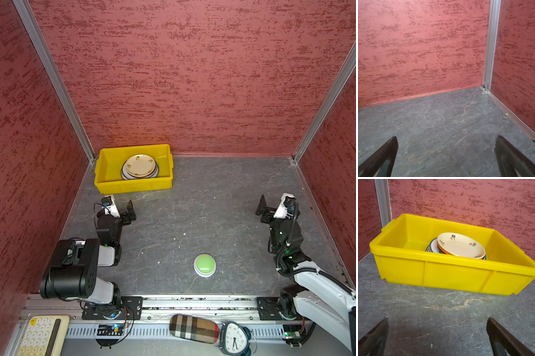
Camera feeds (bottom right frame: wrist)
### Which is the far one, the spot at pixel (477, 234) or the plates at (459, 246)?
the spot at pixel (477, 234)

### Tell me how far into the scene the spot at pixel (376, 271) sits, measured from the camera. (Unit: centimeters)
25 centimeters

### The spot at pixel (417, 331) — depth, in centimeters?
18 centimeters

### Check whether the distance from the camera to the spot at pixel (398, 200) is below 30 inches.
yep

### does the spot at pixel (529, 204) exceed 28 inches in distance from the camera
nope

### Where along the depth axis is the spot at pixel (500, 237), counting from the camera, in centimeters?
37 centimeters

